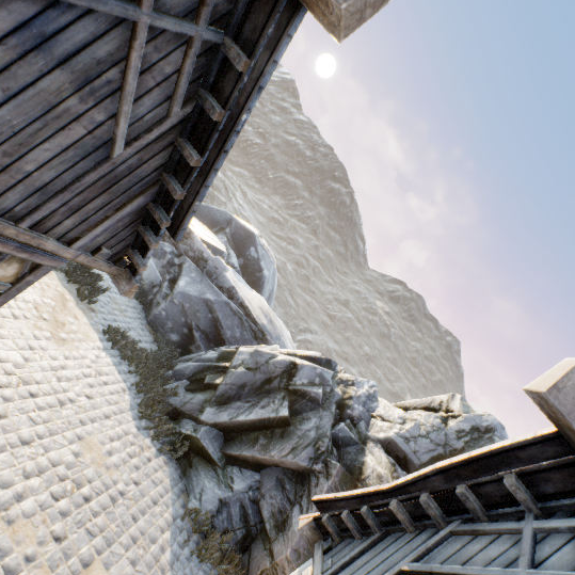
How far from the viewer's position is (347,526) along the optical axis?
13.0 ft

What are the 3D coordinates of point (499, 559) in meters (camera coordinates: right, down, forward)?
(1.50, 1.92, 2.38)

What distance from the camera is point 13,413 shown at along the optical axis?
5.47 metres

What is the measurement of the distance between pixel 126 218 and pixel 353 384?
9112 mm

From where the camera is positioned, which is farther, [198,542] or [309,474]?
[309,474]

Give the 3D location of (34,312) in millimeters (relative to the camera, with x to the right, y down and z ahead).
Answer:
(-5436, 535, 7456)

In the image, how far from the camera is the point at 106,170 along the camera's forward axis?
9.48 ft

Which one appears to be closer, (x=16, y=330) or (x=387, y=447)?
(x=16, y=330)

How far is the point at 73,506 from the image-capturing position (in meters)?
5.32

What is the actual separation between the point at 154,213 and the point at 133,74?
1.46 metres

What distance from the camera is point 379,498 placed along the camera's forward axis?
3530mm

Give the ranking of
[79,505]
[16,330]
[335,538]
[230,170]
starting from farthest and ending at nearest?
1. [230,170]
2. [16,330]
3. [79,505]
4. [335,538]

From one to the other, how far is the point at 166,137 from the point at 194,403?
26.5ft

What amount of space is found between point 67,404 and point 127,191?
207 inches

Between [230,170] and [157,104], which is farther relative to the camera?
[230,170]

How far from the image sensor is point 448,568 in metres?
2.55

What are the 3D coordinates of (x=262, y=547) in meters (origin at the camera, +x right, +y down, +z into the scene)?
(-0.55, 5.91, 7.74)

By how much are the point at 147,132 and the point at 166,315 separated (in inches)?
412

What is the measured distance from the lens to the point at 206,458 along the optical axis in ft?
28.5

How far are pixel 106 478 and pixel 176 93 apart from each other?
21.5 feet

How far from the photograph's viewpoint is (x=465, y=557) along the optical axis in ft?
8.49

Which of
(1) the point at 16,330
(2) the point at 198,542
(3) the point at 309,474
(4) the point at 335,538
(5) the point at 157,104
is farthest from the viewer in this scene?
(3) the point at 309,474

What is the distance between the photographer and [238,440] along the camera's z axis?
9019 mm
